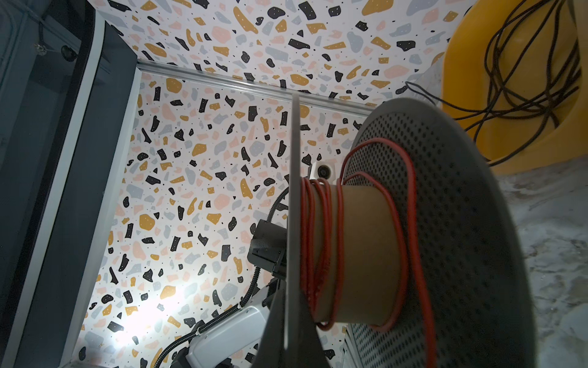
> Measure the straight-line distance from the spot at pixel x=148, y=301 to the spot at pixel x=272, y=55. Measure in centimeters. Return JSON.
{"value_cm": 89.0}
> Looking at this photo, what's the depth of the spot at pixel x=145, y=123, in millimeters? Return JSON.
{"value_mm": 805}
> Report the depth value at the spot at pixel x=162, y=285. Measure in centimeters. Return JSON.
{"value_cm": 75.1}
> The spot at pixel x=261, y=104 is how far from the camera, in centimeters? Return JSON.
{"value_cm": 79.8}
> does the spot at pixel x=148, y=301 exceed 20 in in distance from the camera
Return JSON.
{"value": true}
